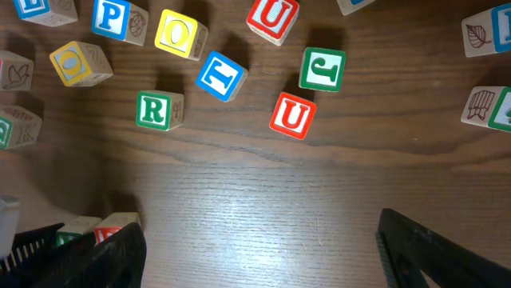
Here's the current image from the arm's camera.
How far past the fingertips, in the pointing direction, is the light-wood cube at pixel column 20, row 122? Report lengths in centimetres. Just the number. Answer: 15.7
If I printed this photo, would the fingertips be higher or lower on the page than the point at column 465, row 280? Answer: higher
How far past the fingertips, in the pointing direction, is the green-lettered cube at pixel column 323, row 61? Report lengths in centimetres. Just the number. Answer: 13.0
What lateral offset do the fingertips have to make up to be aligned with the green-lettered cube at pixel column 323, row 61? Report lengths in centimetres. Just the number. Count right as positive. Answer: +5.2
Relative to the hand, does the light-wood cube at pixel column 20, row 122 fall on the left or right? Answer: left
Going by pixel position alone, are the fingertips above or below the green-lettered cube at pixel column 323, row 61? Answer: below
